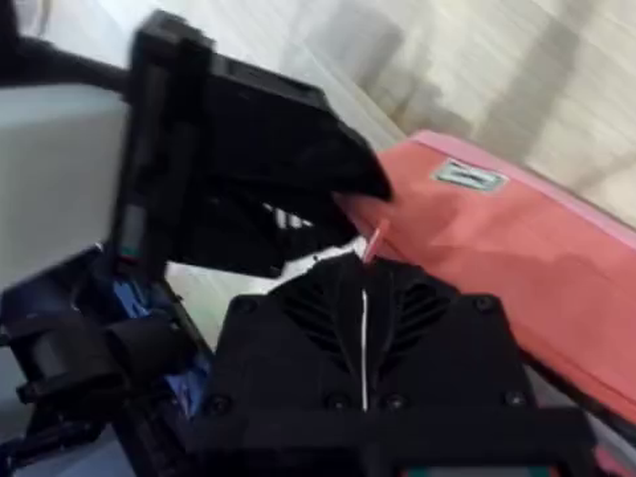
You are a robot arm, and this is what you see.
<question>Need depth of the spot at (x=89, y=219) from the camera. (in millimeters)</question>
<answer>~178 mm</answer>
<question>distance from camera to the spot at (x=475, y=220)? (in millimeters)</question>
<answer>~230 mm</answer>
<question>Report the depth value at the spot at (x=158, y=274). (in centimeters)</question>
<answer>~20.4 cm</answer>
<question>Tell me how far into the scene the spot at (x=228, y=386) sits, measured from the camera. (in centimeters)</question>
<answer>~12.7 cm</answer>
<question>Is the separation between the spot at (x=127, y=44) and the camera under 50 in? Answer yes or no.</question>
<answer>Yes</answer>
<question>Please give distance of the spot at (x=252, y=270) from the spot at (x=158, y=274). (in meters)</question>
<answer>~0.043 m</answer>
